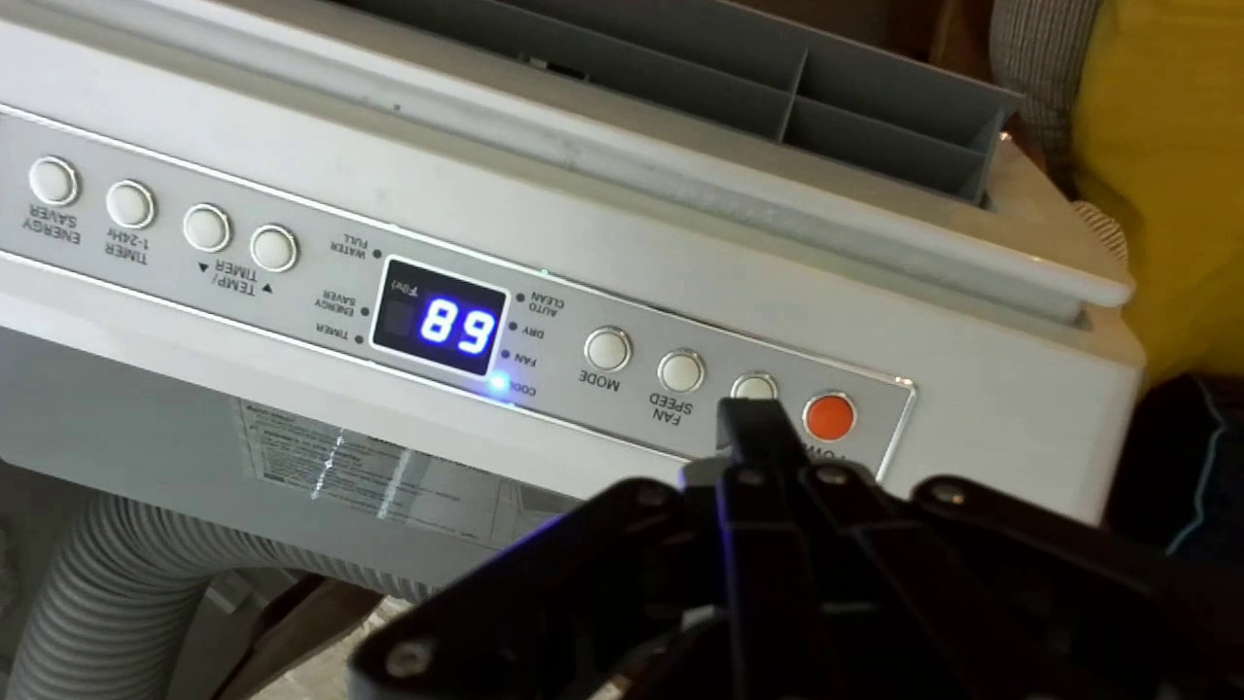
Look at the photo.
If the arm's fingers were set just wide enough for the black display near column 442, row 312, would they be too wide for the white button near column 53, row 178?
Yes.
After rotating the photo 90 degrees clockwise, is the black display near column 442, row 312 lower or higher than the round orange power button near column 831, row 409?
Higher.
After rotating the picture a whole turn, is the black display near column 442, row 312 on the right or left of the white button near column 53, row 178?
Right.
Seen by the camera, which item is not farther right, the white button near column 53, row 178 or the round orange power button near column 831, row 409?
The white button.
